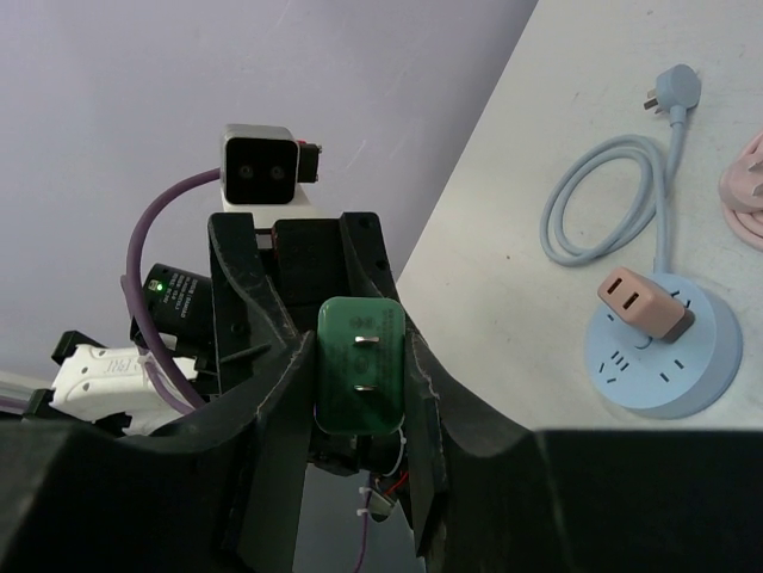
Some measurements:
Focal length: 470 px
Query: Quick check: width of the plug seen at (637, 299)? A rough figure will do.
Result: ~30 mm
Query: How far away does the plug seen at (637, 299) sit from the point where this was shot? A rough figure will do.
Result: ~292 mm
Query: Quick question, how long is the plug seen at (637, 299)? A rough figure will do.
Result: ~59 mm
